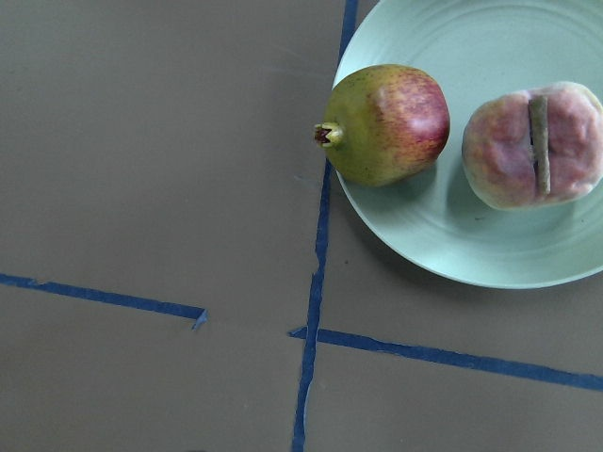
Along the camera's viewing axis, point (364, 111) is 250 millimeters out.
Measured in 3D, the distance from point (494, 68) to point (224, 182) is 221 millimeters.
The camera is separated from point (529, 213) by 292 millimeters.
